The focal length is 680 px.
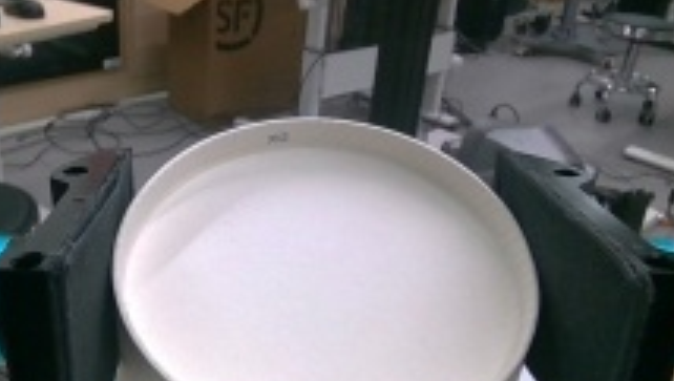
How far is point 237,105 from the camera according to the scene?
8.744ft

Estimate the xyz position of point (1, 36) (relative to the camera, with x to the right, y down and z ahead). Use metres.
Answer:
(-0.657, -0.304, 1.265)

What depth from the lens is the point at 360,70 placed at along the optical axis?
2.363m

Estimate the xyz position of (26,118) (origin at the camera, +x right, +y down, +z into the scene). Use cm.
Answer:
(-117.0, -27.4, 245.1)

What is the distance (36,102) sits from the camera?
246.0 centimetres

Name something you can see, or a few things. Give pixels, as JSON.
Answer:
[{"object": "cup", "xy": [325, 256]}]

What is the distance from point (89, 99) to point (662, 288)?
278.3cm

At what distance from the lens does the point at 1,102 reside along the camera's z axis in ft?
7.707

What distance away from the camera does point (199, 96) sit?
2.573 m

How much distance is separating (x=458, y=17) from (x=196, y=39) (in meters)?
2.136

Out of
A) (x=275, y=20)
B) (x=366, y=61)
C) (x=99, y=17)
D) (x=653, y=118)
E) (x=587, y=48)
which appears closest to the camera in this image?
(x=99, y=17)

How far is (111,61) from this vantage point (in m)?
2.652

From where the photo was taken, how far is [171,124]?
2.593 meters

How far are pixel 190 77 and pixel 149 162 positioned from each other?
46.0 cm

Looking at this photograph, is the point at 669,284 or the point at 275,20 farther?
the point at 275,20

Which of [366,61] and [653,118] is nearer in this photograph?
[366,61]

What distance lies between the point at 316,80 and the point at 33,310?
2223mm

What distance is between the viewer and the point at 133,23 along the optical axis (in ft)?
8.742
